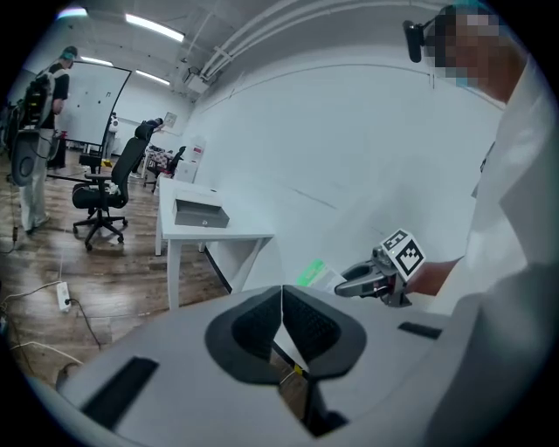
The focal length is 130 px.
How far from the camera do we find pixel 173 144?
3.766 meters

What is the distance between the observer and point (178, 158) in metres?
1.915

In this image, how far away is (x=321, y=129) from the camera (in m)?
0.674

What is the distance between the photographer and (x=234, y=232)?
0.609 meters

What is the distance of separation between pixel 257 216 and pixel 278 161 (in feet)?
1.339

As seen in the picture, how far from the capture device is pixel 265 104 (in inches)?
39.92

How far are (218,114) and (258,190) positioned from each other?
189.4 centimetres

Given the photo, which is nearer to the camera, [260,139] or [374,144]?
[374,144]

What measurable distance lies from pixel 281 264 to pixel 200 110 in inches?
177.79

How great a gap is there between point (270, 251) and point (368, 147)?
811 mm

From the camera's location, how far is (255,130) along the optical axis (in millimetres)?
1046

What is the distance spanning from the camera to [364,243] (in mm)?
523

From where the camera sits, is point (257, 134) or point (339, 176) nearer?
point (339, 176)

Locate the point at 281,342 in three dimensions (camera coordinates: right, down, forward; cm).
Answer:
(1.4, 83.3, 71.9)

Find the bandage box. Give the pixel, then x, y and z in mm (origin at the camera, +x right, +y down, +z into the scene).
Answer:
[315, 273], at (72, 103, 249)

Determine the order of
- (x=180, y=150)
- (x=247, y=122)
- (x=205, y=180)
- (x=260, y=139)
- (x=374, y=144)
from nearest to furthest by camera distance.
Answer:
(x=374, y=144)
(x=260, y=139)
(x=247, y=122)
(x=205, y=180)
(x=180, y=150)

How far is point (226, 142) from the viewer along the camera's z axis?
134.6cm

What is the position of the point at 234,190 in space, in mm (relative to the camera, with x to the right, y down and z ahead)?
(-407, -286, 1136)
